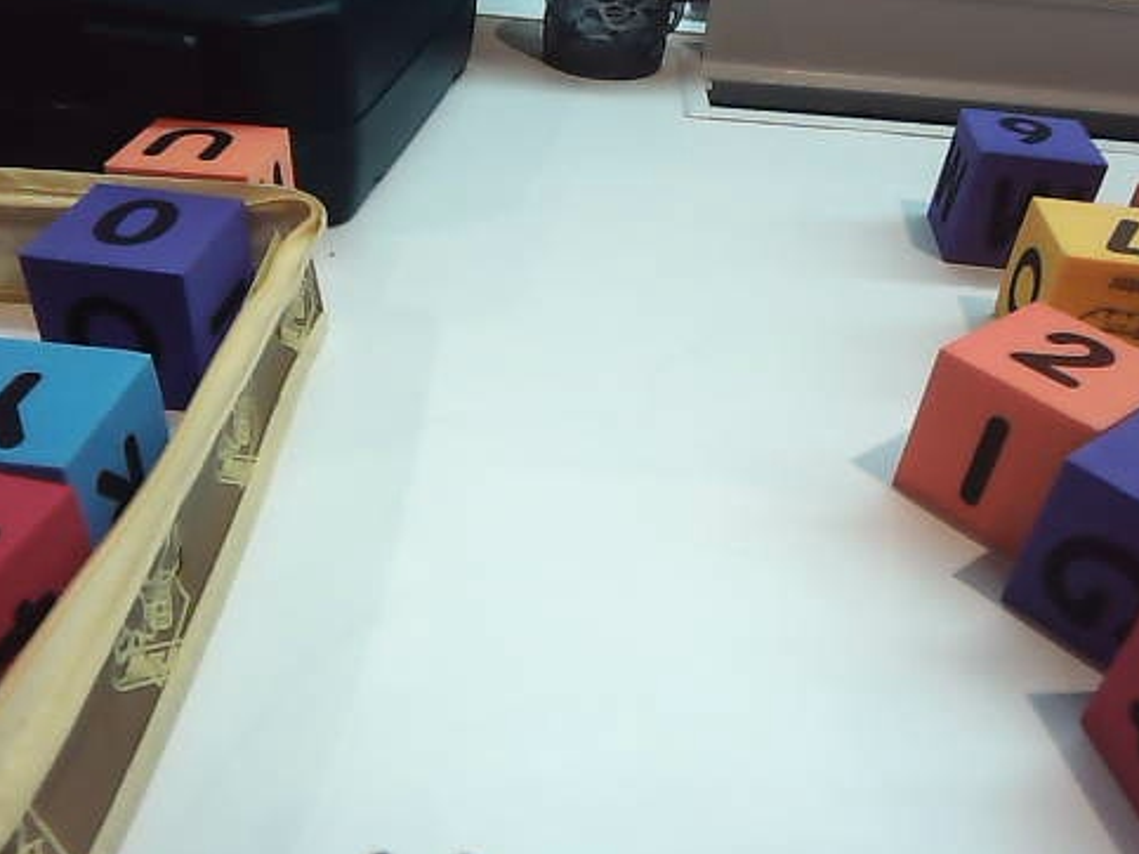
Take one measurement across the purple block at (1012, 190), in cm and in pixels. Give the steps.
Actual span ≈ 6.4 cm
Endpoints: (938, 182), (1092, 199)
Span in the image = √((1092 − 938)² + (199 − 182)²) = 155 px
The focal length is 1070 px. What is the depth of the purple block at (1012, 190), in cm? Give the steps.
Distance from the camera = focal length × actual span / span in the image = 1070 × 6.4 / 155 = 44.2 cm
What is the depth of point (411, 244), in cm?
45.0
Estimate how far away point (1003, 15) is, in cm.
63.8
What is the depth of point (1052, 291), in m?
0.37
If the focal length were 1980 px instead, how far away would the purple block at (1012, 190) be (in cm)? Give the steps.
Distance from the camera = focal length × actual span / span in the image = 1980 × 6.4 / 155 = 81.8 cm
